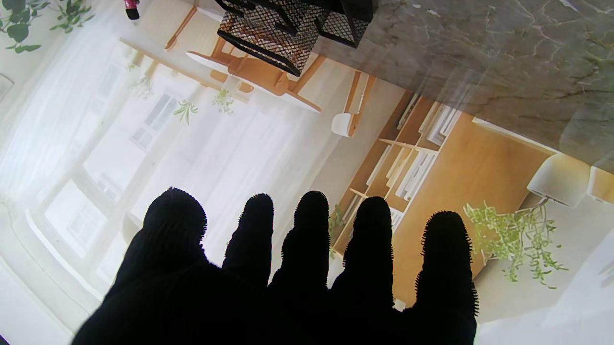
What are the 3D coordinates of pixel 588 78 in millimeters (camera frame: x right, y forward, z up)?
(255, 225, 86)

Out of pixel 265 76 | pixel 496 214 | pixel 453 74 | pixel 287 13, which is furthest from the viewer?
pixel 265 76

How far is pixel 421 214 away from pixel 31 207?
97.5 cm

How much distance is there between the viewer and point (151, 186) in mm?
618

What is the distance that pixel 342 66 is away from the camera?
55.0 cm

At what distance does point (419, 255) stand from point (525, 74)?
31.2 cm

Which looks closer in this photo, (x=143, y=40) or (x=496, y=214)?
(x=496, y=214)

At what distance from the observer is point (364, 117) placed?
520mm

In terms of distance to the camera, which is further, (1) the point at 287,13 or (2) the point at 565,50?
(1) the point at 287,13

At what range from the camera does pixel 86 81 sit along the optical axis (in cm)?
73.9

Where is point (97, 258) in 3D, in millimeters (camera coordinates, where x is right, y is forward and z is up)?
(-484, 621, -198)

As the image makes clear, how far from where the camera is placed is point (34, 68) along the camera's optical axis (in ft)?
2.574

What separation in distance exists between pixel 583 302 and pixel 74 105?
3.955 ft

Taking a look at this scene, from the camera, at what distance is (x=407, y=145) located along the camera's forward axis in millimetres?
489

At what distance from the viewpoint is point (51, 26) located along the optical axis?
0.792 metres

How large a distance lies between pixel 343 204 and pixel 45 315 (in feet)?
2.524

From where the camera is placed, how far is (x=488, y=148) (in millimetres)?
461

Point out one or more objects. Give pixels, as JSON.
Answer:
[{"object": "black mesh organizer", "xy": [292, 28]}]
